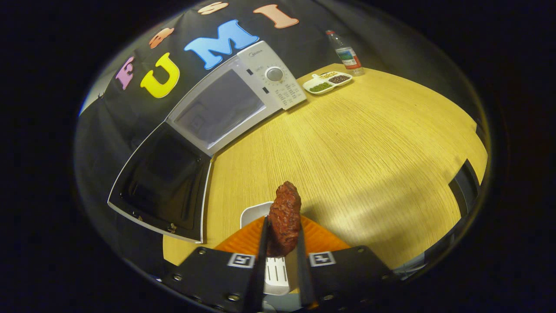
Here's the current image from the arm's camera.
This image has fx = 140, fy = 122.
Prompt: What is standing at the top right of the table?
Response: It's a clear bottle with a label.

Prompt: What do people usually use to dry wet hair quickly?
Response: A hair dryer

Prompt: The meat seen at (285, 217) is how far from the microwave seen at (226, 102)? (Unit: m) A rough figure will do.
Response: 0.37 meters

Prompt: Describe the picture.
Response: A gripper holds a reddish-brown piece of food over a wooden table with an open microwave, a bottle and a divided tray, with colourful letters on the dark surface behind.

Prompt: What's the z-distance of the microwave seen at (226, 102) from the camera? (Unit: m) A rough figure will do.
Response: 0.34 meters

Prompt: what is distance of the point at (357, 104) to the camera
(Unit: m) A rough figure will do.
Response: 0.25 meters

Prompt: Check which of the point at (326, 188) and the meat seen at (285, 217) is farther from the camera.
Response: the point at (326, 188)

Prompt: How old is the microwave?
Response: I can't tell its age from the photo.

